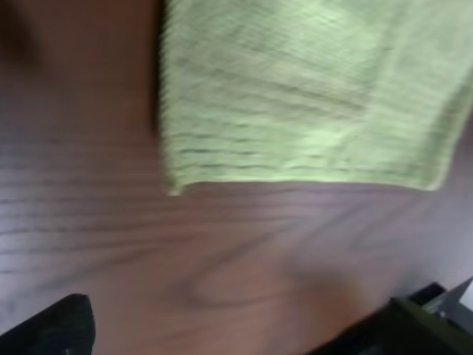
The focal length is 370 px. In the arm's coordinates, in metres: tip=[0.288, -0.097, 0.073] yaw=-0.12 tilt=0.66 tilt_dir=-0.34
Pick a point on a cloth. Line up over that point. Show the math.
Cloth: pixel (325, 68)
Where the gripper would land: (104, 167)
Error right in the picture ≈ 0.128 m
Error up in the picture ≈ 0.018 m
Picture right, in the arm's axes = (cos(yaw), sin(yaw)) = (cos(-0.12), sin(-0.12)) = (0.993, -0.120)
Picture up, in the arm's axes = (-sin(yaw), cos(yaw)) = (0.120, 0.993)
Move = error right · picture right + error up · picture up = 0.128 · (0.993, -0.120) + 0.018 · (0.120, 0.993) = (0.129, 0.003) m
Target = tip + move = (0.288, -0.097) + (0.129, 0.003) = (0.417, -0.094) m
Length of the move = √(0.129² + 0.003²) = 0.129 m
Lined up already (within 0.02 m)? 0.129 ≥ 0.02, so no
